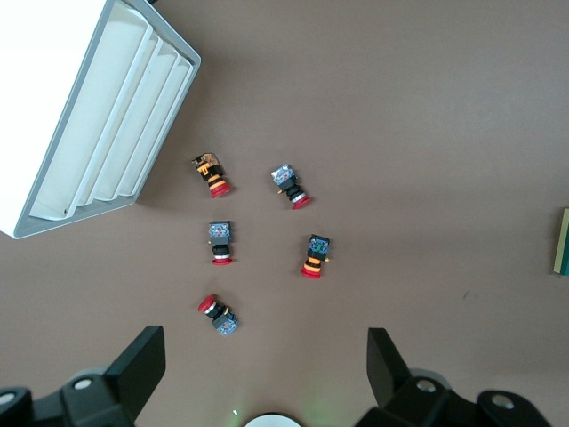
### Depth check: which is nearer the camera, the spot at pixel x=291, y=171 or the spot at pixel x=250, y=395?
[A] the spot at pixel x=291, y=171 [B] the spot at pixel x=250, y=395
A

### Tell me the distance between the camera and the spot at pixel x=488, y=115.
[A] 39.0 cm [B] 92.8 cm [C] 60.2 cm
C

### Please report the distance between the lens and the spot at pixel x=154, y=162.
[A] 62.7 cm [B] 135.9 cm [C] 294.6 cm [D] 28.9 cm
A

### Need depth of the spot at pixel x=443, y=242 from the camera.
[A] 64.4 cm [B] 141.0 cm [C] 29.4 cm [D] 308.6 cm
A

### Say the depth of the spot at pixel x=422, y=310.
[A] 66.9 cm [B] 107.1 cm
A

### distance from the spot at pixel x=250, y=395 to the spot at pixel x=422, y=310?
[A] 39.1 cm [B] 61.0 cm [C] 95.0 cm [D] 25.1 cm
A

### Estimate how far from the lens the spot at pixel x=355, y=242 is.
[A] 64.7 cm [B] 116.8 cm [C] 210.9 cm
A

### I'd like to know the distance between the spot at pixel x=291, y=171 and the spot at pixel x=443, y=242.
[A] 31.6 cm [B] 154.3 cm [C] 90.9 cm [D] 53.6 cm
A

